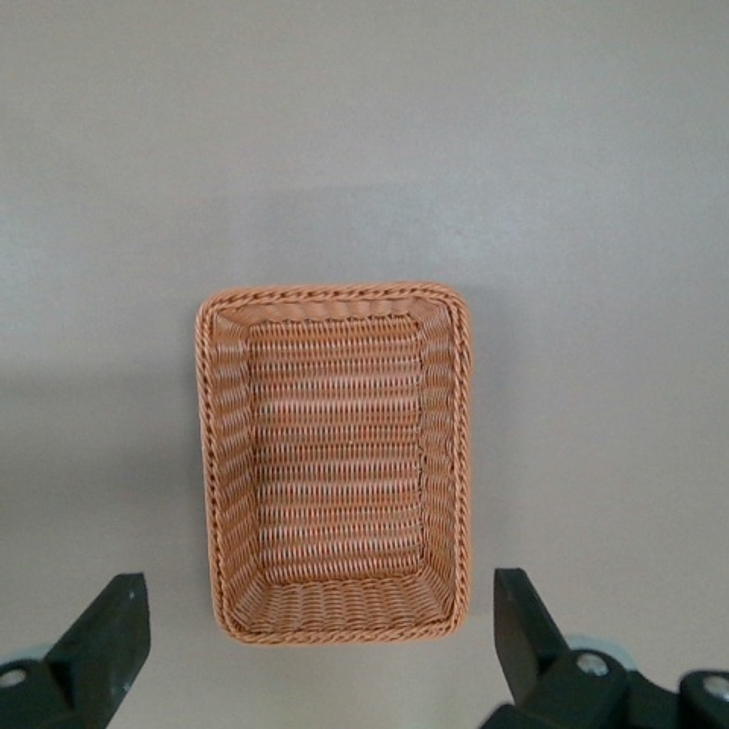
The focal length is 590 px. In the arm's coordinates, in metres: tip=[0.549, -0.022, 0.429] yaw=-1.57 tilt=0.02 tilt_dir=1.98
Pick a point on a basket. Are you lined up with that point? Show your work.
Basket: pixel (334, 386)
Where the gripper would land: (353, 375)
Offset right in the image: about -0.019 m
Offset up in the image: about -0.011 m
Image right, in the arm's axes = (cos(yaw), sin(yaw)) = (cos(-1.57), sin(-1.57)) = (0.001, -1.000)
Image up, in the arm's axes = (-sin(yaw), cos(yaw)) = (1.000, 0.001)
Move = offset right * image right + offset up * image up = -0.019 * (0.001, -1.000) + (-0.011) * (1.000, 0.001) = (-0.011, 0.019) m
New position = tip + move = (0.549, -0.022) + (-0.011, 0.019) = (0.538, -0.003) m
Distance to move = sqrt((-0.011)^2 + 0.019^2) = 0.022 m
Lined up (within 0.02 m)? 0.022 >= 0.02, so no
